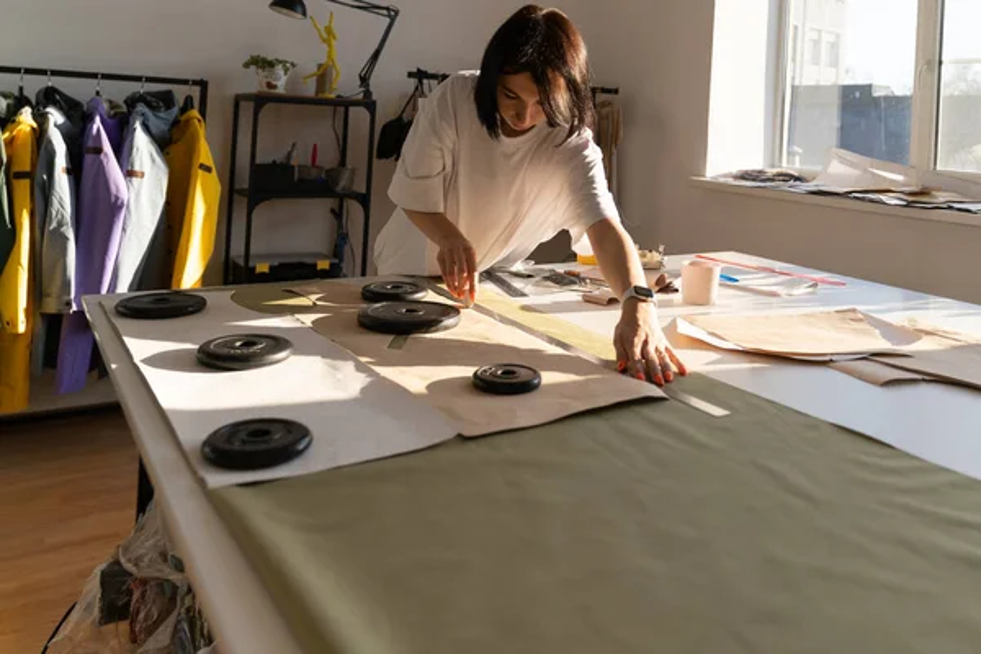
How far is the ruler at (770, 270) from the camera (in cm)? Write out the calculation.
Edges: (694, 256), (845, 284)
Physical size ≈ 37.1 cm
Size in the image = √((845 − 694)² + (284 − 256)²) = 154 px
Focal length ≈ 870 px
Distance from the camera = focal length × physical size ÷ size in the image = 870 × 37.1 ÷ 154 = 209.6 cm
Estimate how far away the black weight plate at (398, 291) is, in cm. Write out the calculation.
Edges: (360, 293), (428, 288)
Physical size ≈ 12.5 cm
Size in the image = √((428 − 360)² + (293 − 288)²) = 68 px
Distance from the camera = focal length × physical size ÷ size in the image = 870 × 12.5 ÷ 68 = 159.9 cm
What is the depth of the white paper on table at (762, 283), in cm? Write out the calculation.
Edges: (719, 277), (814, 290)
Physical size ≈ 21.2 cm
Size in the image = √((814 − 719)² + (290 − 277)²) = 96 px
Distance from the camera = focal length × physical size ÷ size in the image = 870 × 21.2 ÷ 96 = 192.1 cm
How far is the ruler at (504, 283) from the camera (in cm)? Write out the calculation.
Edges: (481, 273), (527, 296)
Physical size ≈ 11.0 cm
Size in the image = √((527 − 481)² + (296 − 273)²) = 51 px
Distance from the camera = focal length × physical size ÷ size in the image = 870 × 11.0 ÷ 51 = 187.6 cm
